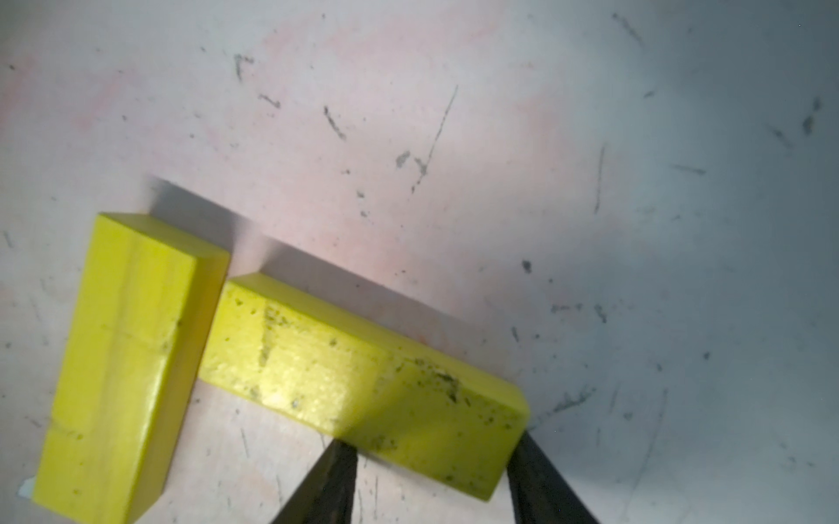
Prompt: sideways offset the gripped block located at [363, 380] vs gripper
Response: Best guess: 1.6 centimeters left.

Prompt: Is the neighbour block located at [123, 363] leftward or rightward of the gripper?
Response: The neighbour block located at [123, 363]? left.

